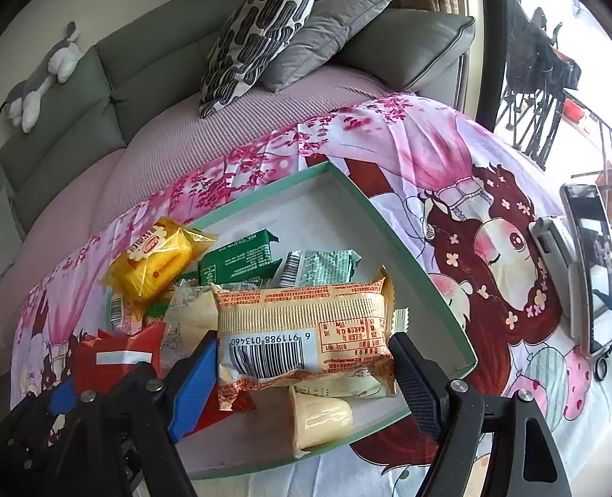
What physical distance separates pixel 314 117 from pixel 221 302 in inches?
14.91

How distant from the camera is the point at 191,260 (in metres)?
0.223

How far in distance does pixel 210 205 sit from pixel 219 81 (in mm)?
334

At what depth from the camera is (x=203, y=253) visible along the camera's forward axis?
0.793ft

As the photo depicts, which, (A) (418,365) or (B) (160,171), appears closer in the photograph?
(A) (418,365)

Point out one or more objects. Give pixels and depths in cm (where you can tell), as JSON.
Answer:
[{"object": "jelly cup", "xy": [320, 417], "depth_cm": 12.4}, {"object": "yellow cake pack", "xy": [155, 263], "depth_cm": 18.8}, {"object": "shallow teal-rimmed tray", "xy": [397, 266], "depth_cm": 19.7}, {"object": "plush toy", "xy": [39, 81]}, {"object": "green pack", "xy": [238, 259], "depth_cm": 20.8}, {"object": "stand", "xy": [556, 270]}]

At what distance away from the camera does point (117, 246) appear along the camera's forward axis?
31.4 centimetres

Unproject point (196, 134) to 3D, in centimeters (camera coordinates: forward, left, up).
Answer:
(43.5, 21.5, 23.0)

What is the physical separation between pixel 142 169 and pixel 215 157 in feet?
0.637

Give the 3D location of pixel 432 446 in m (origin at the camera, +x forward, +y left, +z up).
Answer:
(0.117, -0.087, -0.132)

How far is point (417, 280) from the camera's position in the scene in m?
0.176

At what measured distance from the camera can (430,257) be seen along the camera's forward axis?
0.656 feet

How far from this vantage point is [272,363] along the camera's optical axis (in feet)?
0.308

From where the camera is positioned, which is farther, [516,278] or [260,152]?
[260,152]

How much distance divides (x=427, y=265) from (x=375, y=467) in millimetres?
163

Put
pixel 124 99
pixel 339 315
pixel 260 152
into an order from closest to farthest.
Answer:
pixel 339 315 → pixel 260 152 → pixel 124 99

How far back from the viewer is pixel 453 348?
145 millimetres

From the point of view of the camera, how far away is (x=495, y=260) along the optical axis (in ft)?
0.595
